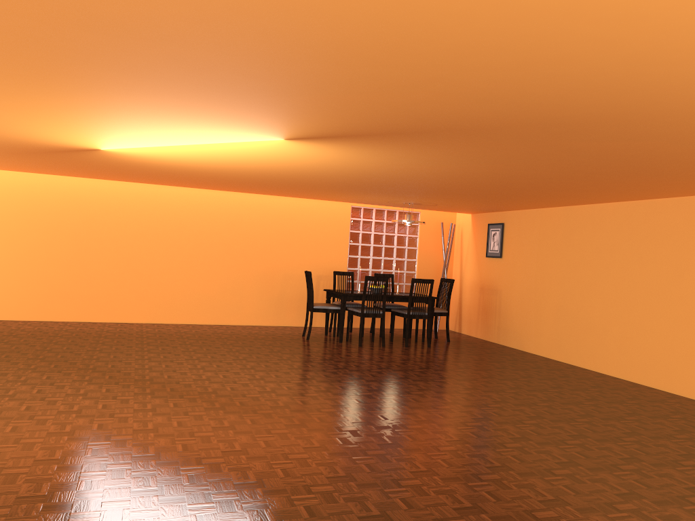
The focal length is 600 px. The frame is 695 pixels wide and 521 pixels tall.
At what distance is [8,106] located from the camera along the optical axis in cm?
327

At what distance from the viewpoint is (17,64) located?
2451 mm

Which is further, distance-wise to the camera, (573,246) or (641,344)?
(573,246)

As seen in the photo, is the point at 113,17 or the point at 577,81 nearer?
the point at 113,17

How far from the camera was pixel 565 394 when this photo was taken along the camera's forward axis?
4904 millimetres

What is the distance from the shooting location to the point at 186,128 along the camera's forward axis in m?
3.59

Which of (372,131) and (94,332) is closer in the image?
(372,131)

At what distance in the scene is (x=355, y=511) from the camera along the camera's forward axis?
2405 millimetres

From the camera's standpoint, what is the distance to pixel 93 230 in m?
7.35

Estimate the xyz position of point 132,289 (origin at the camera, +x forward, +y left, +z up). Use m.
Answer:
(7.52, 2.68, -0.36)

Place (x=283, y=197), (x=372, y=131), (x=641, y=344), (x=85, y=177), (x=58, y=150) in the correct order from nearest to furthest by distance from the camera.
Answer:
(x=372, y=131) → (x=58, y=150) → (x=641, y=344) → (x=85, y=177) → (x=283, y=197)

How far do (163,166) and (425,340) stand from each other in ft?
12.9

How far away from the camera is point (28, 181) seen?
710 cm

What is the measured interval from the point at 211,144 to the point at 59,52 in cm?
185

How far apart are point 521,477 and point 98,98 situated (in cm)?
278

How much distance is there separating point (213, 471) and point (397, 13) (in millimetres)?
2100

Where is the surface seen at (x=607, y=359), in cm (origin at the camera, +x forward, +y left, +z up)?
(597, -258, -99)

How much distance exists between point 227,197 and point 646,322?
16.8ft

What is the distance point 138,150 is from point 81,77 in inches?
80.6

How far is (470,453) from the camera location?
323 cm

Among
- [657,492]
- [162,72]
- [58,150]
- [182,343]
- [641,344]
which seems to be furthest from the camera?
[182,343]

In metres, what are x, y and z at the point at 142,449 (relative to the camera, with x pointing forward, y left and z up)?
(2.97, 1.01, -0.93)

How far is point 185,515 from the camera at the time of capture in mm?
2274
